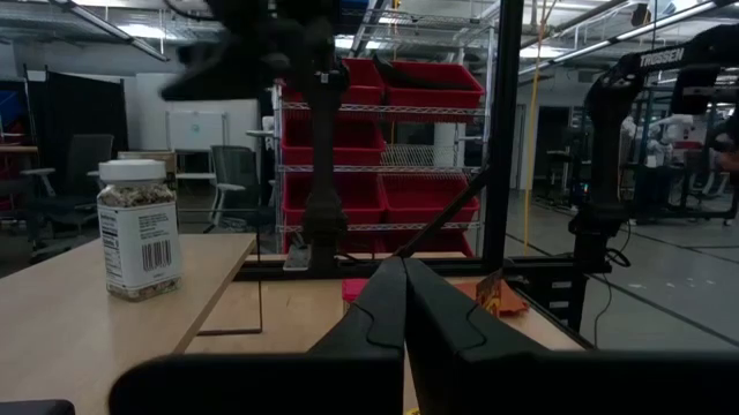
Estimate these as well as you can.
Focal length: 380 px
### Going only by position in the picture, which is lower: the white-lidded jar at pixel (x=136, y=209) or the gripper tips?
the gripper tips

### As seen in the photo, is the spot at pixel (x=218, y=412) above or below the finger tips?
below

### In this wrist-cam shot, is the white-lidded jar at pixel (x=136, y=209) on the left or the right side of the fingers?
left

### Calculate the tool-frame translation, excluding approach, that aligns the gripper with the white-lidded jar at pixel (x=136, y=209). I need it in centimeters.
left: 19 centimetres, down: 4 centimetres

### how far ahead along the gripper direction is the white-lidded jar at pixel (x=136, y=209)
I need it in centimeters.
about 17 centimetres

